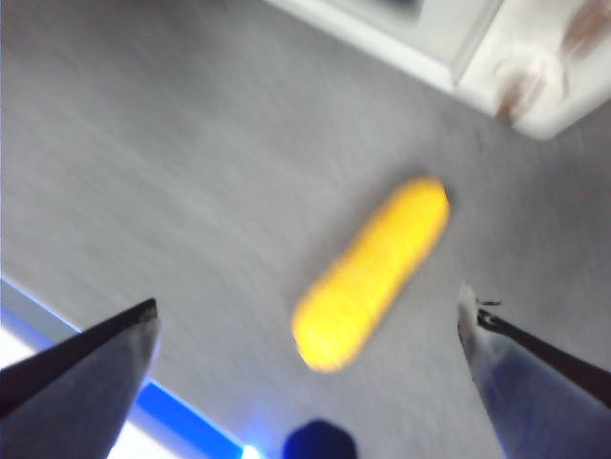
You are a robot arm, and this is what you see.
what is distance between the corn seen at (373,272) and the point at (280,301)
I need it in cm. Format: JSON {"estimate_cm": 7}
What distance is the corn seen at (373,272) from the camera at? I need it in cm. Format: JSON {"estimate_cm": 26}
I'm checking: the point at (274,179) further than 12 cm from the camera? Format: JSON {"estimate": true}
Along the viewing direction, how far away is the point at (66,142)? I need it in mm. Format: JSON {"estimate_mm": 312}
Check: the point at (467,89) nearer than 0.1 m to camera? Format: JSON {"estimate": false}
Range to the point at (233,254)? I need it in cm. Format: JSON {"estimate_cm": 30}
